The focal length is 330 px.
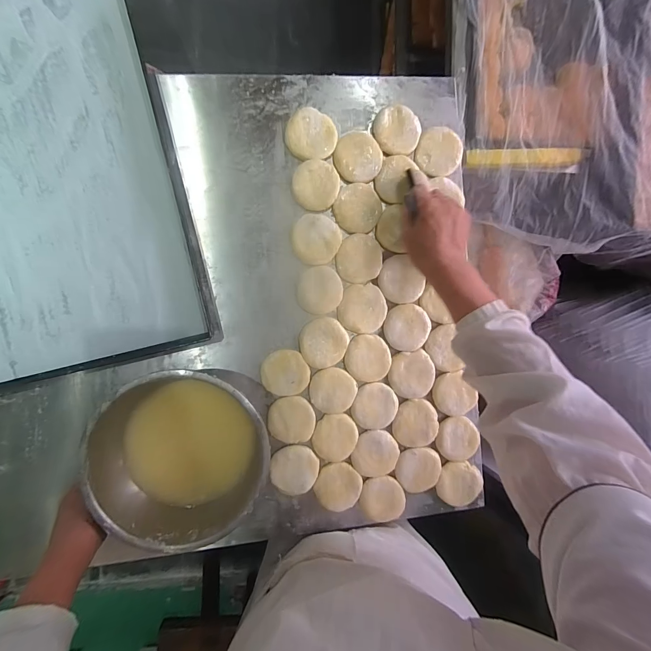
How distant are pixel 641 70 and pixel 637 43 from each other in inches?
2.00

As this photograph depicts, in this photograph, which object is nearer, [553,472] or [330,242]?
[553,472]

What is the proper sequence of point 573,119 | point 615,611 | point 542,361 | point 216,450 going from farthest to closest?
point 573,119 → point 216,450 → point 542,361 → point 615,611

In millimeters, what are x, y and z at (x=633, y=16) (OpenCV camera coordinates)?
(577, -580, 611)

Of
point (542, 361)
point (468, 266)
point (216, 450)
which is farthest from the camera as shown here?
point (216, 450)

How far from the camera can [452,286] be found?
40.1cm

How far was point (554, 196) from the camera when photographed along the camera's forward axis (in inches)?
25.47

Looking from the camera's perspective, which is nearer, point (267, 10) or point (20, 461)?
point (20, 461)

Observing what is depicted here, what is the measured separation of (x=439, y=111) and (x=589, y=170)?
327 mm

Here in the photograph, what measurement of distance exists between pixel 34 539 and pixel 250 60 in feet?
5.494

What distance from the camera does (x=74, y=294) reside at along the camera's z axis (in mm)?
522

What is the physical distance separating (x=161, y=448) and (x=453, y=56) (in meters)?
0.881

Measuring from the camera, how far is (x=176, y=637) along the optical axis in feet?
2.406

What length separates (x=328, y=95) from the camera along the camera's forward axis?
22.50 inches

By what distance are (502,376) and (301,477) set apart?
1.225 feet

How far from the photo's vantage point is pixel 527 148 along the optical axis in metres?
0.627

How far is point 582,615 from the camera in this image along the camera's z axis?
8.06 inches

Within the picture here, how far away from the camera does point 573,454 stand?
10.83 inches

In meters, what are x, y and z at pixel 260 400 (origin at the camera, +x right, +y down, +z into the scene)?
(-0.112, 0.129, 0.564)

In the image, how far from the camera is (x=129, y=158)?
532 mm

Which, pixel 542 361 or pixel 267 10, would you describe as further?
pixel 267 10

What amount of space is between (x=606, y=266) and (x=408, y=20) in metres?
0.897

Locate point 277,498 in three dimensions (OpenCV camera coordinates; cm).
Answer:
(-8.4, 30.3, 56.9)
